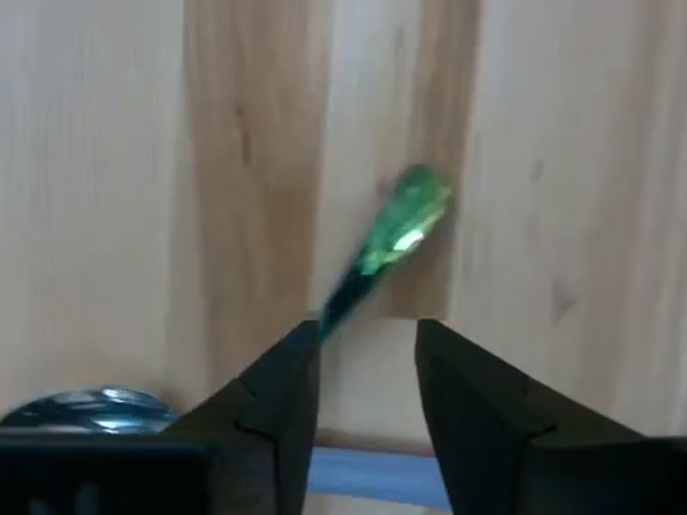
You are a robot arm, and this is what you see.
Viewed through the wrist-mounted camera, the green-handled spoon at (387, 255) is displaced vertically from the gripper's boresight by 1.0cm up.
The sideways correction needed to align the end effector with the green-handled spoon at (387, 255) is 0.6cm to the right.
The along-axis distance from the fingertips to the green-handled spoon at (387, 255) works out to 3.4cm.
